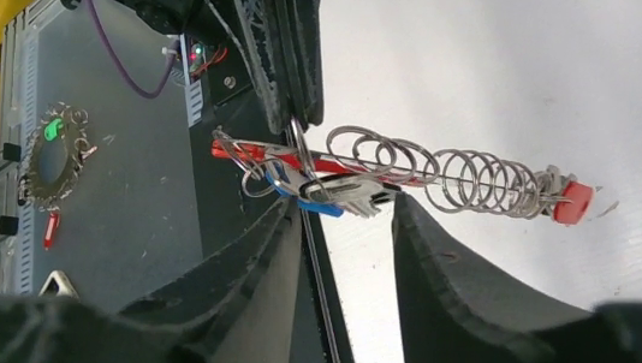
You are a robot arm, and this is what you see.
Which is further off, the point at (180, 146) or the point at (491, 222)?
point at (180, 146)

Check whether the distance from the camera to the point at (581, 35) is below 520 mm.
yes

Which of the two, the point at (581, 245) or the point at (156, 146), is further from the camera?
point at (156, 146)

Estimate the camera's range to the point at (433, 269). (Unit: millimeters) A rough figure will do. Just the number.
91

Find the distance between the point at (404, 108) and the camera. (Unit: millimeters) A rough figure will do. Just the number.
468

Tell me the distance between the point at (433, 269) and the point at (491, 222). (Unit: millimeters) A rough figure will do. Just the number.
335

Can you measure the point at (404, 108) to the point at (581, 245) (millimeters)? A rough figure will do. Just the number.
189

